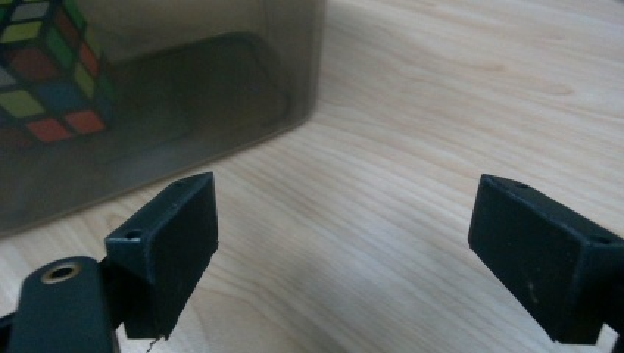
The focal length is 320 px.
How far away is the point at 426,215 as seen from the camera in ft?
0.490

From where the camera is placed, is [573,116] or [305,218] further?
[573,116]

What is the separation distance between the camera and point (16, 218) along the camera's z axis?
0.154 m

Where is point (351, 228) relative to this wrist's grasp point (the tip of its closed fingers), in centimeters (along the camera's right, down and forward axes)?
(0.9, 1.8, 3.4)

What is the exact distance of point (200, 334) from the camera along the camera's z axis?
0.396 ft

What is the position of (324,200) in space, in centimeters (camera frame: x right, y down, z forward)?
(0.6, 1.2, 15.6)

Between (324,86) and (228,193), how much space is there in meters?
0.097

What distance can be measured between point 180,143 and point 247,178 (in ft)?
0.161

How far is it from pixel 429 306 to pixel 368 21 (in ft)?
0.723

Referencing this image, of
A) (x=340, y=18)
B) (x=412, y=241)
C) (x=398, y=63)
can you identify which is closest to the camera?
(x=412, y=241)

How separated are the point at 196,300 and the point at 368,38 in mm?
211

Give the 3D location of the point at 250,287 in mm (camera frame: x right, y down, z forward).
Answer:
(-25, 46, 131)

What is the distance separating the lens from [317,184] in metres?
0.162

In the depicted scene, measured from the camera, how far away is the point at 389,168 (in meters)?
0.167

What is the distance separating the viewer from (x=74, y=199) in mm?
160

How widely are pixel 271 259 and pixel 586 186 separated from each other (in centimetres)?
15.7

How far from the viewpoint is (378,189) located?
159 mm

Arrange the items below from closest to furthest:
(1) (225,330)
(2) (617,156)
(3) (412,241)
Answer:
(1) (225,330)
(3) (412,241)
(2) (617,156)

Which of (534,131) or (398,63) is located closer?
(534,131)

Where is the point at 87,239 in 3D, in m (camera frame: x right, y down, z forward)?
(-0.104, 0.029, 0.148)

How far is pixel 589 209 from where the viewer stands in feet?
0.487

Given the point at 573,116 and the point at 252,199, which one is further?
the point at 573,116

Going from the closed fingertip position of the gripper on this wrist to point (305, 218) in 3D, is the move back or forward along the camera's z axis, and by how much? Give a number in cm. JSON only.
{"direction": "forward", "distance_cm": 3.8}

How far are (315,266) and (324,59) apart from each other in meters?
0.152

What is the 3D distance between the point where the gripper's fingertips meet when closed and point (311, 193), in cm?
4.7

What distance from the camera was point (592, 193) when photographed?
15.4 centimetres

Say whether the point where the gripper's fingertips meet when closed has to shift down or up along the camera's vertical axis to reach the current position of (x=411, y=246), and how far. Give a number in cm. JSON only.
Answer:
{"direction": "down", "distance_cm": 2.4}
